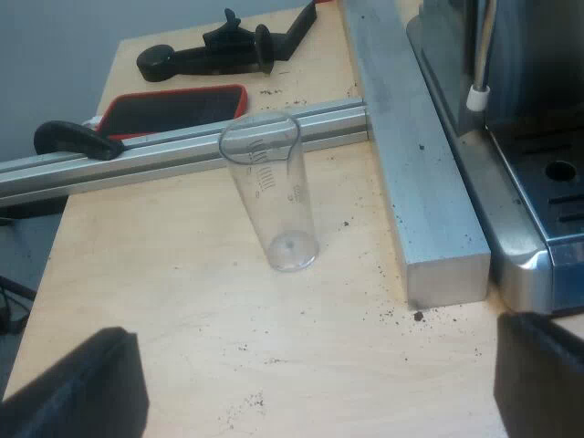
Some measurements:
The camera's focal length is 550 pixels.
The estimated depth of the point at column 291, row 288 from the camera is 0.40 m.
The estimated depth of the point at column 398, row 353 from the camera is 0.35 m.
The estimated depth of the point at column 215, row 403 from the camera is 0.35 m.
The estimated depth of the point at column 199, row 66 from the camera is 0.61 m.
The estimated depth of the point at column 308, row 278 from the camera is 0.40 m.
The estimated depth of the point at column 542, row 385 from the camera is 0.10 m.
